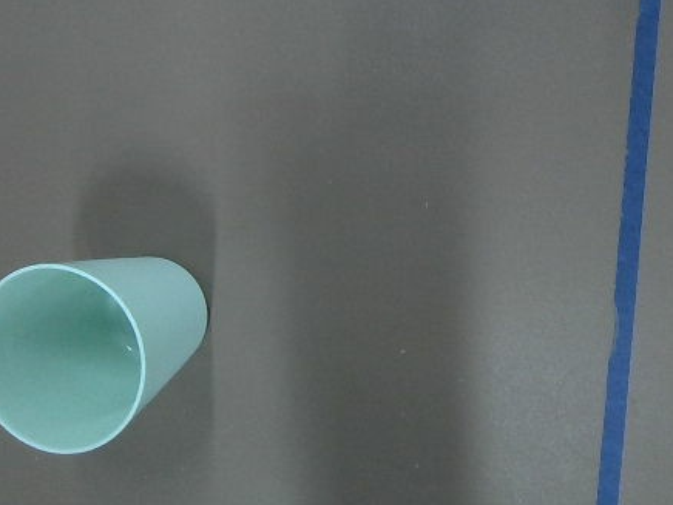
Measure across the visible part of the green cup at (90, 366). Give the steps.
Actual size: about 7.5 cm
Edges: (83, 261), (97, 447)
Size in pixels = sqrt((97 - 83)^2 + (447 - 261)^2) = 187 px
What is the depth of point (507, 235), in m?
0.342
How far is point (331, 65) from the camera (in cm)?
34.8
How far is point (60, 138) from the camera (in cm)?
36.9
